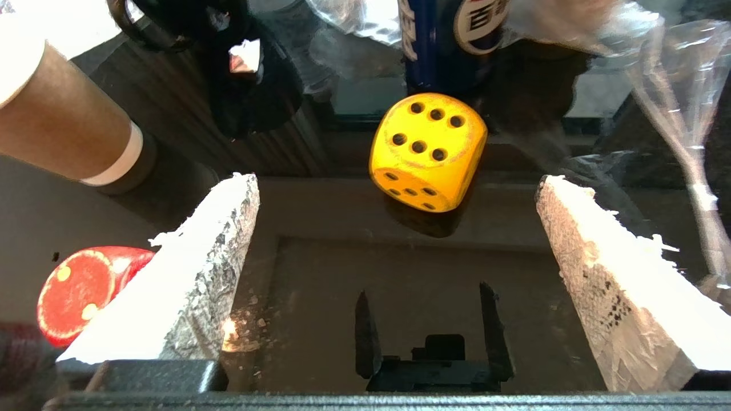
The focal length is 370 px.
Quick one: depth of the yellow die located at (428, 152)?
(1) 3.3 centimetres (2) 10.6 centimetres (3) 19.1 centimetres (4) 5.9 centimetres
(3) 19.1 centimetres
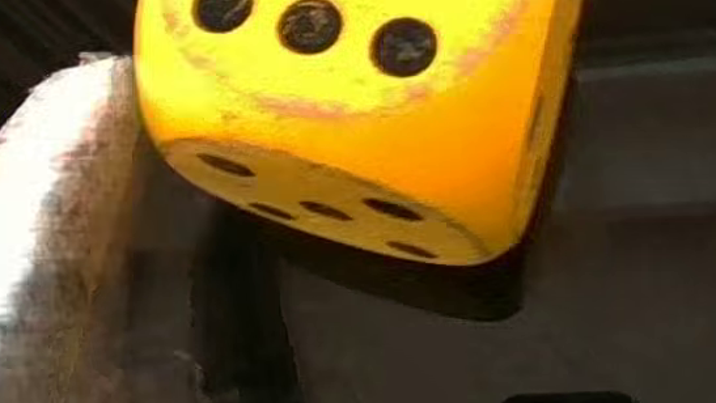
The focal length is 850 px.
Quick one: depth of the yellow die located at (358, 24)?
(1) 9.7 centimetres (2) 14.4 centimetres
(1) 9.7 centimetres
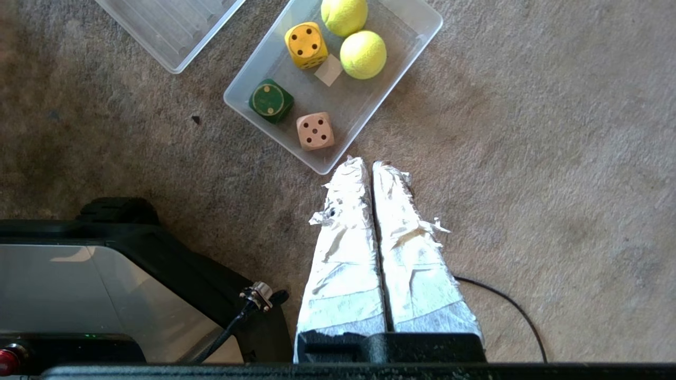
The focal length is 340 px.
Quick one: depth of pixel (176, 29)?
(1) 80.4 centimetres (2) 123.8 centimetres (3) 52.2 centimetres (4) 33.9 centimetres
(3) 52.2 centimetres
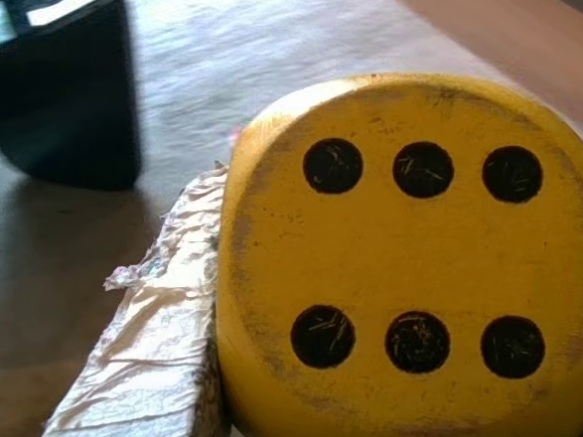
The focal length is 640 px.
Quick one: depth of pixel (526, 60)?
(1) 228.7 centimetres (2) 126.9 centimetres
(2) 126.9 centimetres
